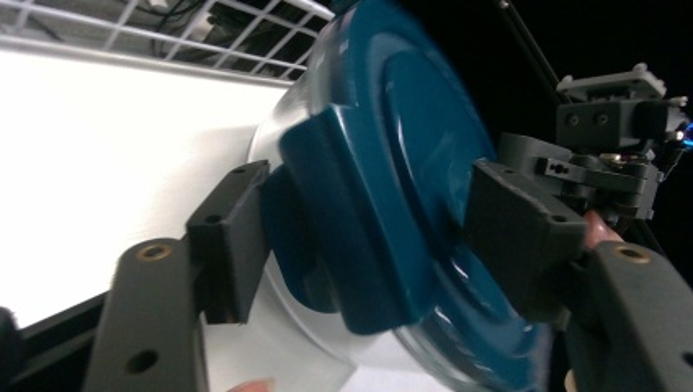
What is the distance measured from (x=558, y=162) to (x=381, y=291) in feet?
0.407

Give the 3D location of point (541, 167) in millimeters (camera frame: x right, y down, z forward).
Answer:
(92, -14, 166)

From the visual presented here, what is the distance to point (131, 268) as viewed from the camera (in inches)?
2.68

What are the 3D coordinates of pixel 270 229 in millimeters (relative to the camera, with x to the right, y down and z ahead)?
(-23, 10, 105)

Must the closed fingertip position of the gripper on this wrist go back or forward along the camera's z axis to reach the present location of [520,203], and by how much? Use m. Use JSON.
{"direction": "back", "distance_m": 0.020}

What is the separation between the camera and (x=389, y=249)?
0.092m

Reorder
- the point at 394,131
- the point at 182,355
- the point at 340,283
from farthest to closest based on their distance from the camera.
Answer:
the point at 394,131 → the point at 340,283 → the point at 182,355

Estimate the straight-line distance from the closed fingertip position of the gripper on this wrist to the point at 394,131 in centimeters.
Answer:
2.2

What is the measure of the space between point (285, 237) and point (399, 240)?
0.034 meters

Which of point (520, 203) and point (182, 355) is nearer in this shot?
point (182, 355)

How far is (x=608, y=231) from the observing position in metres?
0.200

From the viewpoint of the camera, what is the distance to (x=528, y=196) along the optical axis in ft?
0.283

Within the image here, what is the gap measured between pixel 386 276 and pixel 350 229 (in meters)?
0.016

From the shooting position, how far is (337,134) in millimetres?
87

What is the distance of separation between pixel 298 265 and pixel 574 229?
0.074 m

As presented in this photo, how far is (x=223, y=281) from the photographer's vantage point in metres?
0.079

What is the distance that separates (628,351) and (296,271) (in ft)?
0.276

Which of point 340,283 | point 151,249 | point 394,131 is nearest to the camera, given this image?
point 151,249

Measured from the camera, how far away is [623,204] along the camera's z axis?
18.6 centimetres

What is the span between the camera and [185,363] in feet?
0.163

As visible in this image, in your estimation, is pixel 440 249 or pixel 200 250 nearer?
pixel 200 250

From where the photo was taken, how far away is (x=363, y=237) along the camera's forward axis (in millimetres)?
92

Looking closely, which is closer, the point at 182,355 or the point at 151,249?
the point at 182,355

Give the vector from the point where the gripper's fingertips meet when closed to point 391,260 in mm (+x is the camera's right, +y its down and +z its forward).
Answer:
(7, 21, -15)

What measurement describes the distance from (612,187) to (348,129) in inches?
6.07

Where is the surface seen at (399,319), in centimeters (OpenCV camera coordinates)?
(1.4, 3.3, 9.6)

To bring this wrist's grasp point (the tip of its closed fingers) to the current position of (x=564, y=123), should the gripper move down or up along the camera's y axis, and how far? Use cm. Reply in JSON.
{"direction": "up", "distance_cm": 4.8}
